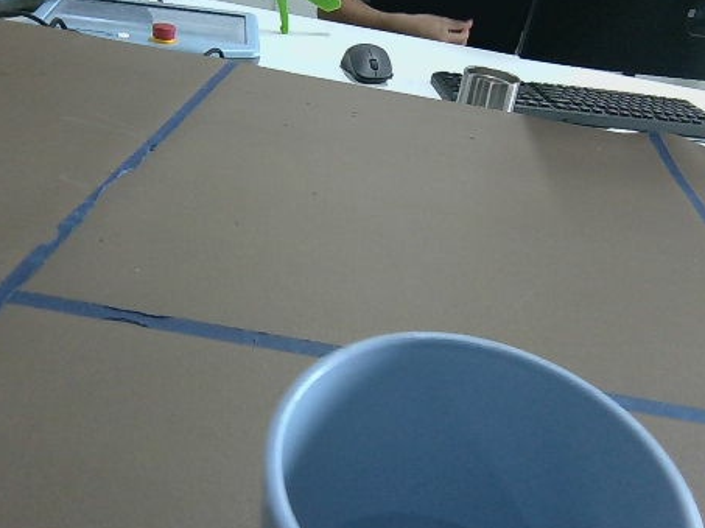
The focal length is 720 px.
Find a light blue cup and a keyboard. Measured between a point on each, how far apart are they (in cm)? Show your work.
Light blue cup: at (442, 464), depth ~ 17.2 cm
Keyboard: at (612, 109), depth ~ 104.5 cm
Difference in the image plane ~ 38.8 cm
Depth difference = 104.5 - 17.2 = 87.3 cm
Distance = sqrt(difference in the image plane**2 + depth difference**2) = sqrt(38.8**2 + 87.3**2) = 95.5 cm
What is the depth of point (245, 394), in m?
0.288
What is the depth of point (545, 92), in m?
1.060
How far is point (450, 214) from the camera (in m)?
0.468
